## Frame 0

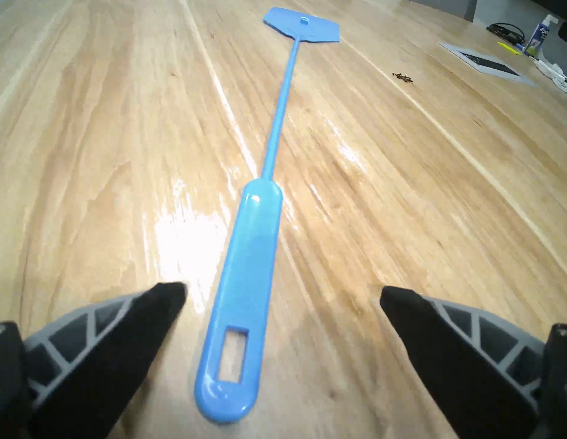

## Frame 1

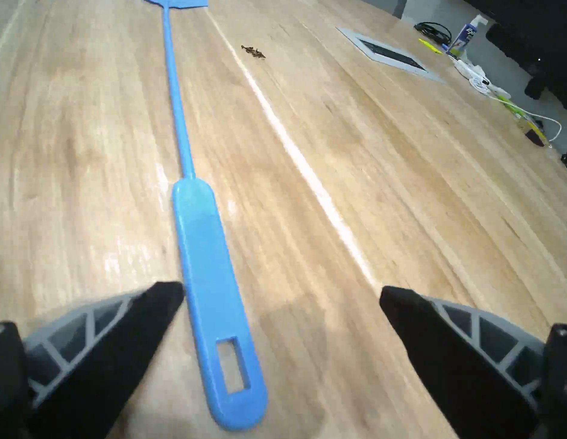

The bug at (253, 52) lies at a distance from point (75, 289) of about 27.7cm.
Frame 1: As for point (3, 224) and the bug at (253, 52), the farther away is the bug at (253, 52).
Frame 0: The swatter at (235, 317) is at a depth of 11.3cm.
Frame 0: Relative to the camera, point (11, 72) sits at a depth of 19.5cm.
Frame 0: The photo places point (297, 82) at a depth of 25.8cm.
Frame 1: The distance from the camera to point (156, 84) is 19.6cm.
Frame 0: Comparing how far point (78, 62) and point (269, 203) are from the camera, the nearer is point (269, 203).
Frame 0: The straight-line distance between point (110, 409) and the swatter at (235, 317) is 5.4cm.
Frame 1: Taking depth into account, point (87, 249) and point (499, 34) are 141.2cm apart.
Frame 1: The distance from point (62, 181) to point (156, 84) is 10.5cm.
